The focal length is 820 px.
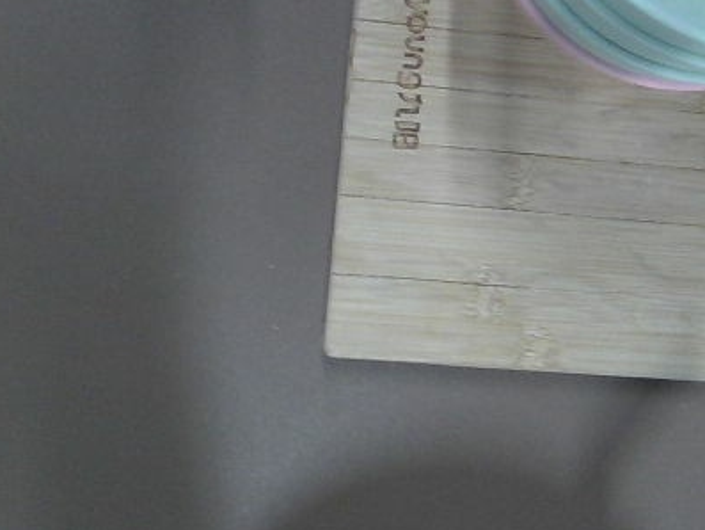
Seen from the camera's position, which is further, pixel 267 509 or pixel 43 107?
pixel 267 509

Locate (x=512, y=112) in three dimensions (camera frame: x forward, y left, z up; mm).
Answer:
(310, -61, 58)

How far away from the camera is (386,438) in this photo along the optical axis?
34.2 cm

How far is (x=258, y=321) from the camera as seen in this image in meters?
0.333

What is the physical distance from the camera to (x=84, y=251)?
0.326 m

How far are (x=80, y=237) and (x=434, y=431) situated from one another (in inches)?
6.37

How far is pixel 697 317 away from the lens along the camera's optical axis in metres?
0.328

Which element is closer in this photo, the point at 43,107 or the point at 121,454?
the point at 43,107

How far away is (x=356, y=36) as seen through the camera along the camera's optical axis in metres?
0.303

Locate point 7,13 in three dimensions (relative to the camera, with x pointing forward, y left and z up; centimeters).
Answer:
(31.1, 13.1, 9.6)

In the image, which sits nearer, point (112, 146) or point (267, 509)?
point (112, 146)

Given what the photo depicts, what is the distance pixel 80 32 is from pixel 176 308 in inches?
4.44

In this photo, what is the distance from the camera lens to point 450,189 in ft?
1.030

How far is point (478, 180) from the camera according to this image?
314 millimetres

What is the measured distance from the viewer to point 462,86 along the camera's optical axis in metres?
0.308

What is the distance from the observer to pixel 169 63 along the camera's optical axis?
0.316 meters

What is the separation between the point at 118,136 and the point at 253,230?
2.50 inches

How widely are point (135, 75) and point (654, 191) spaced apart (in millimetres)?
207

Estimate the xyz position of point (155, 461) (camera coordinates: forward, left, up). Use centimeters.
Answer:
(34.0, 7.9, -7.9)

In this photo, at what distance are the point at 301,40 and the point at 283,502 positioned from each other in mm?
187

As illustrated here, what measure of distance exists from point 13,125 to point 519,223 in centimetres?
19.9
